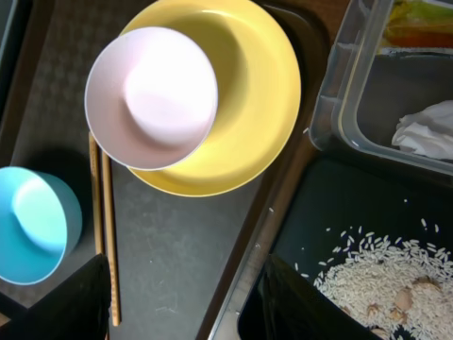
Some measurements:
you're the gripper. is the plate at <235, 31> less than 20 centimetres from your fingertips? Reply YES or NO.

NO

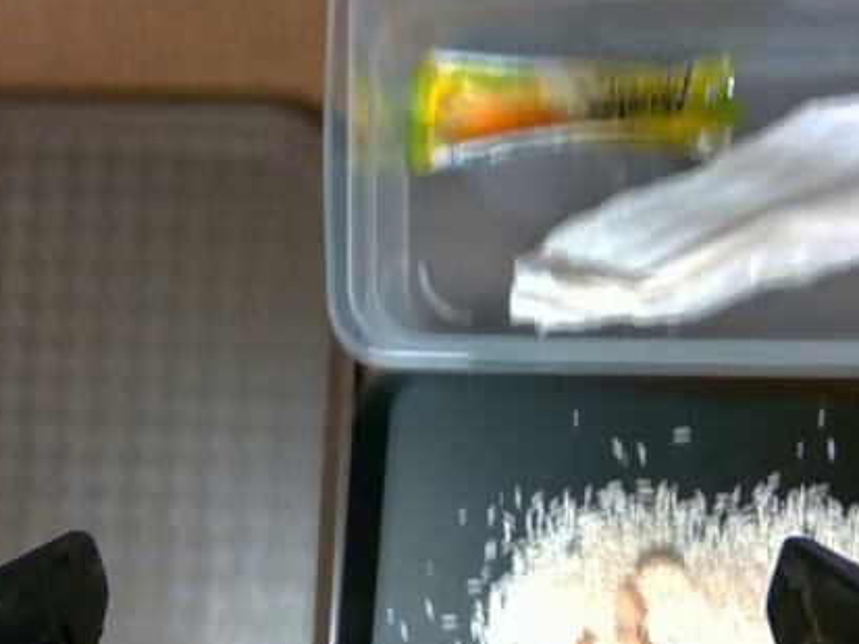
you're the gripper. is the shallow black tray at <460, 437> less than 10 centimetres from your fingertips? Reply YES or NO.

NO

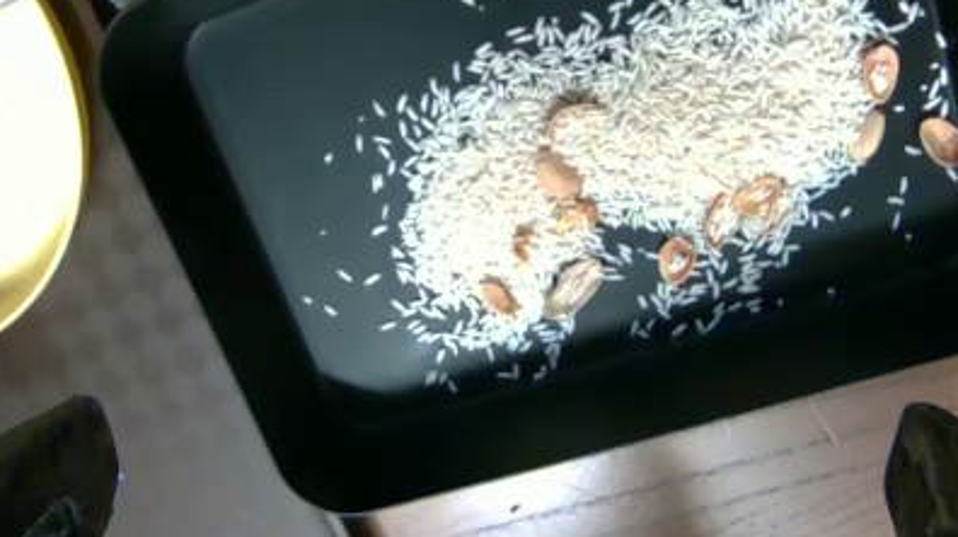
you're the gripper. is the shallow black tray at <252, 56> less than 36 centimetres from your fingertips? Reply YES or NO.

YES

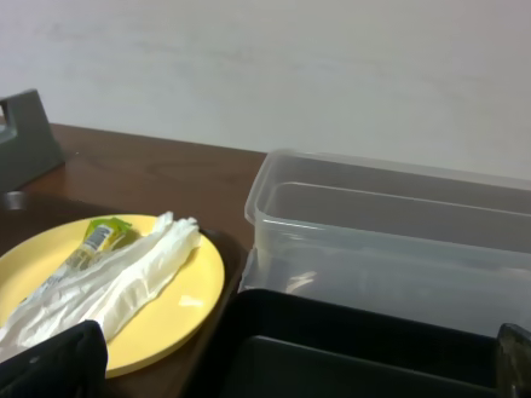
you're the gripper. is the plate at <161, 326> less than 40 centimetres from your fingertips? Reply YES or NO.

YES

